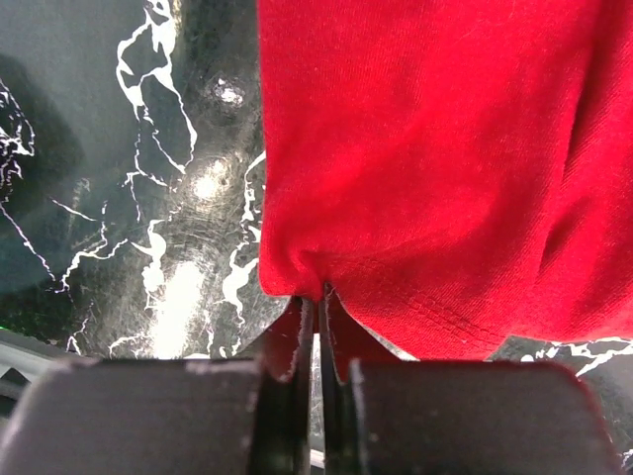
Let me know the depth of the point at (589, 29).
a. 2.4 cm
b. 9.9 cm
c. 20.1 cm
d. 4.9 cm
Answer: b
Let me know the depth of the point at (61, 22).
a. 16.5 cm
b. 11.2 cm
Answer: b
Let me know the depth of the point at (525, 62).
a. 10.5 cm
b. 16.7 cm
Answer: a
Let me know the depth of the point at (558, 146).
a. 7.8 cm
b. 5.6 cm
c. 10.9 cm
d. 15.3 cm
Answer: c
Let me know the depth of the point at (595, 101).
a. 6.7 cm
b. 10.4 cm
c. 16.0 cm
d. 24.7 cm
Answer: b
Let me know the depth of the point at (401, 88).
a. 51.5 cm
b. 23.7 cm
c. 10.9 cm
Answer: c
